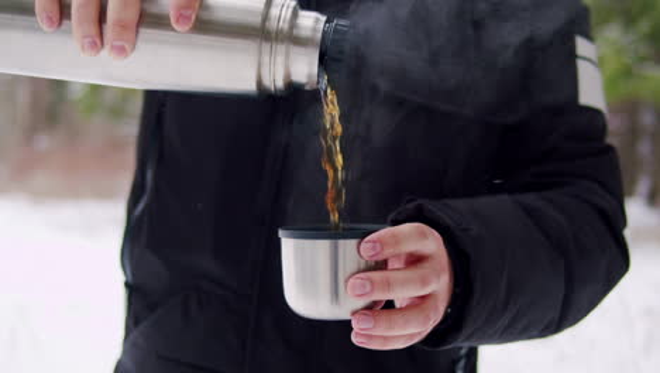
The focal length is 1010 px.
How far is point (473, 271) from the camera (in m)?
0.771
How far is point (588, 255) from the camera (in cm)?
86.1
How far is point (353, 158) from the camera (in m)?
0.918
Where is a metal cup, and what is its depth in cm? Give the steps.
Position in the image: (323, 269)
Edge pixels: (310, 318), (334, 231)
Size in pixels = √((334 − 310)² + (318 − 231)²) = 90 px
Actual size ≈ 6.4 cm
Depth = focal length × actual size ÷ size in pixels = 1010 × 6.4 ÷ 90 = 71.8 cm
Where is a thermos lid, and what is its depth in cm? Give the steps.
Position in the image: (329, 232)
Edge pixels: (279, 233), (385, 226)
Size in pixels = √((385 − 279)² + (233 − 226)²) = 106 px
Actual size ≈ 7.5 cm
Depth = focal length × actual size ÷ size in pixels = 1010 × 7.5 ÷ 106 = 71.5 cm
